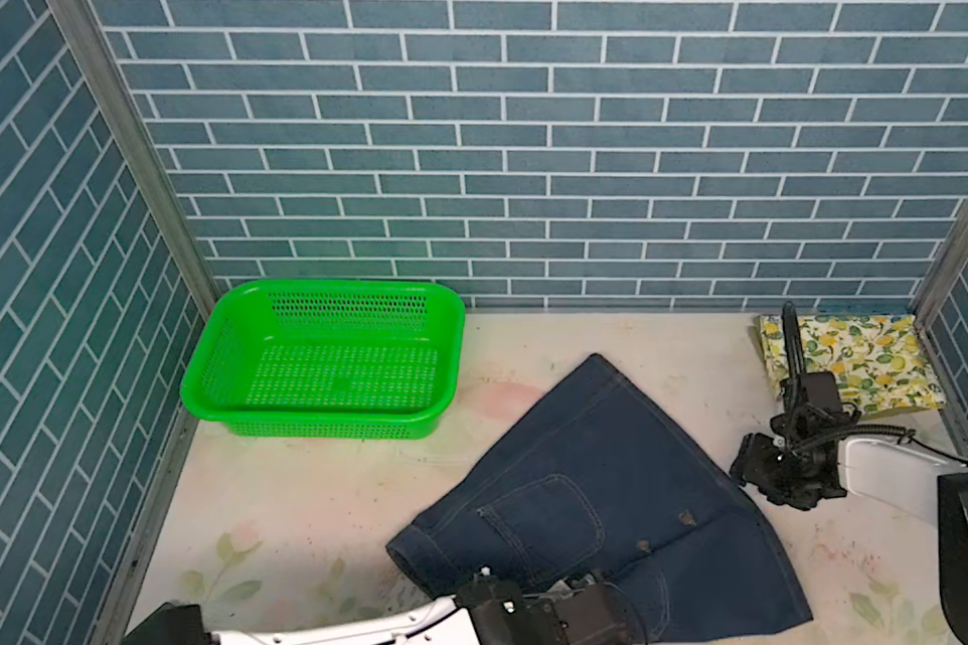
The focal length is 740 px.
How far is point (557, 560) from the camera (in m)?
0.96
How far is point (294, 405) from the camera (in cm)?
111.6
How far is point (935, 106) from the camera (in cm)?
100.3
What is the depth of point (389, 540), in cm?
95.6
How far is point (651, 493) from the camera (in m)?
1.01
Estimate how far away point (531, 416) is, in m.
1.09
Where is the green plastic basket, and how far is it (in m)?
(270, 359), 1.181 m
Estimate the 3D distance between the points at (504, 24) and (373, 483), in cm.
62.4
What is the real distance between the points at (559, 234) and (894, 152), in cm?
49.2
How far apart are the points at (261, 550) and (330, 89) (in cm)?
61.4
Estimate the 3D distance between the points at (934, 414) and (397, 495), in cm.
80.1
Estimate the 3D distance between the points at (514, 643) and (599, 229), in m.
0.75
